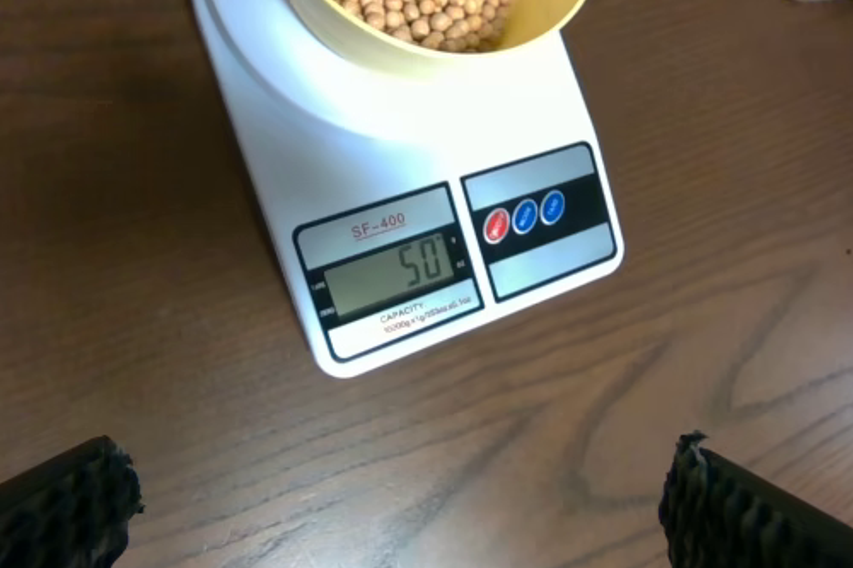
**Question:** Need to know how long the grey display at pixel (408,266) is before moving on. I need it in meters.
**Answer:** 0.050

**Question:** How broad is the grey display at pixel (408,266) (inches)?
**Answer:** 0.7

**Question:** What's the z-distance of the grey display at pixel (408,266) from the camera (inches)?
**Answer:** 8.8

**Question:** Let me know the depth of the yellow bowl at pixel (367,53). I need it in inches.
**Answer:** 7.0

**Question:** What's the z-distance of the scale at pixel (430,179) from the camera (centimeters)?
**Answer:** 22.5

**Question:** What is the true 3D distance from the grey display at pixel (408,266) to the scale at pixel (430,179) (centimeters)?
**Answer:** 3.7

